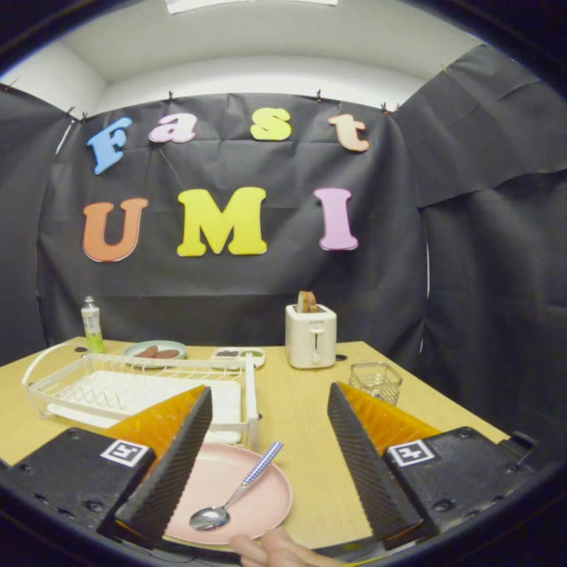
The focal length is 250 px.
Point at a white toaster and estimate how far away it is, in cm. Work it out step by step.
Location: (309, 327)
Edge pixels: (285, 336), (335, 336)
Span in the image = 335 - 285 = 50 px
Physical span ≈ 12.9 cm
Depth = focal length × physical span / span in the image = 250 × 12.9 / 50 = 64.5 cm
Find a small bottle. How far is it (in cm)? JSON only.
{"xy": [89, 312], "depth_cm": 58.8}
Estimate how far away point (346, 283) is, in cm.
96.1
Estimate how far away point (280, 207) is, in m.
0.935
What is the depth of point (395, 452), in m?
0.062
